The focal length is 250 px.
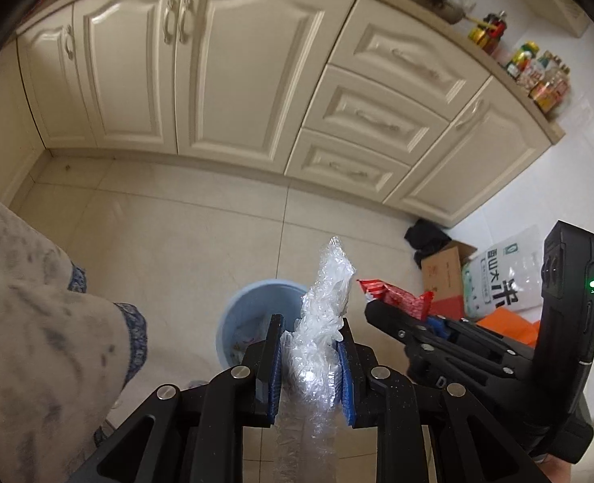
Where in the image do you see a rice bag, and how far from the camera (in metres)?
(500, 277), 0.649 metres

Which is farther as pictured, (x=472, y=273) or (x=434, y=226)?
(x=434, y=226)

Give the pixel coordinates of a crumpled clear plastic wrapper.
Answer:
(327, 297)

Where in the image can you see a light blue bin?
[250, 302]

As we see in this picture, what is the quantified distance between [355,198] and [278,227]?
374 mm

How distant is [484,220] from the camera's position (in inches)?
34.35

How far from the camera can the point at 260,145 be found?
82.2 cm

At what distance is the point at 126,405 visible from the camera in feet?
1.633

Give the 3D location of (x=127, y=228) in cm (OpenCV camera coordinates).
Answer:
(-58.6, -5.6, 75.0)

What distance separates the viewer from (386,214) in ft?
3.523

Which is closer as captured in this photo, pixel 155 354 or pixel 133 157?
pixel 155 354

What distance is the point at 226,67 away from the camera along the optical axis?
558 millimetres

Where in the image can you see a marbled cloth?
[36, 302]

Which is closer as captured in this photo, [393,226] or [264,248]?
[264,248]

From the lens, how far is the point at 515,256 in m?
0.602

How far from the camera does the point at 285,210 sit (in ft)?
3.088

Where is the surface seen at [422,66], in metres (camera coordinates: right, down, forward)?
(0.316, -0.469, 0.498)

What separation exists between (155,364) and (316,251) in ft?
2.104

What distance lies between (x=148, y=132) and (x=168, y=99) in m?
0.169

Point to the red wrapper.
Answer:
(395, 297)

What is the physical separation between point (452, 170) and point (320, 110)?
21.09 inches

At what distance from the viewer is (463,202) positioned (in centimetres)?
95.2
